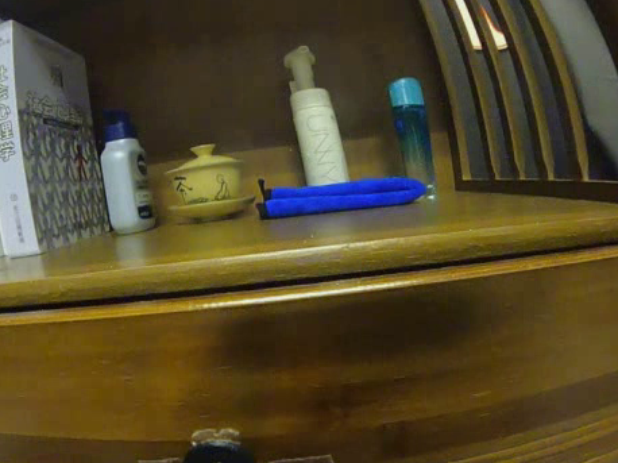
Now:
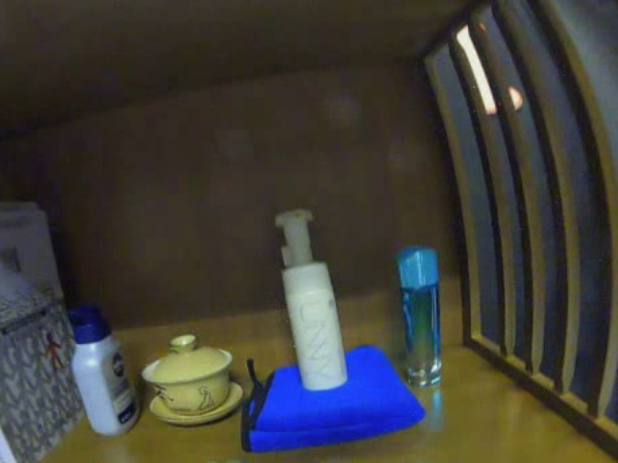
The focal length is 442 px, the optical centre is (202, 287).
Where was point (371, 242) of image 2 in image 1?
[368, 101]
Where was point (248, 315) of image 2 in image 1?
[259, 150]
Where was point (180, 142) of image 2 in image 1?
[204, 17]
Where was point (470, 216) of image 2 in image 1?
[448, 75]
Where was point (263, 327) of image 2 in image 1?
[273, 160]
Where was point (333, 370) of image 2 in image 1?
[338, 174]
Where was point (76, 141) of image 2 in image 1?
[114, 17]
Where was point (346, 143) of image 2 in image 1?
[342, 22]
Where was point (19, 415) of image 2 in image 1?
[46, 194]
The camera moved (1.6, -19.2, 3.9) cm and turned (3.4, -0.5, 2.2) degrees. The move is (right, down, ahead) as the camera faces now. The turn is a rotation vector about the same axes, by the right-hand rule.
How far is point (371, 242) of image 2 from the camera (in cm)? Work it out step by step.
Match in image 1: (368, 101)
Lens distortion: too large to triangulate
Estimated depth ≈ 44.3 cm
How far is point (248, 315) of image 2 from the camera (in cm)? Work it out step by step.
Match in image 1: (259, 150)
Lens distortion: too large to triangulate
Estimated depth ≈ 47.7 cm
